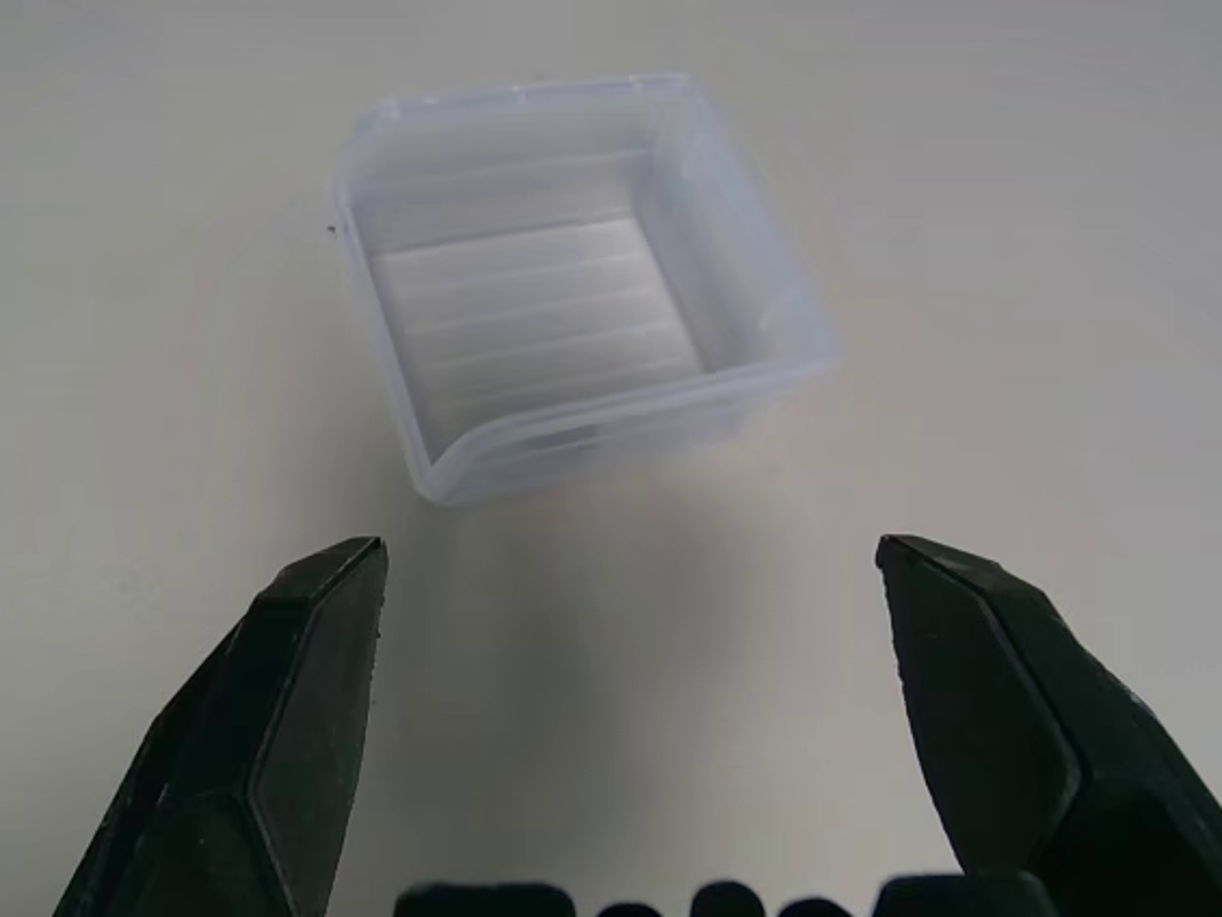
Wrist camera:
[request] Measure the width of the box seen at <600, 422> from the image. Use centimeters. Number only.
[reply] 11.3
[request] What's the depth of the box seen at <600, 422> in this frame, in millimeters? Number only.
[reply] 201
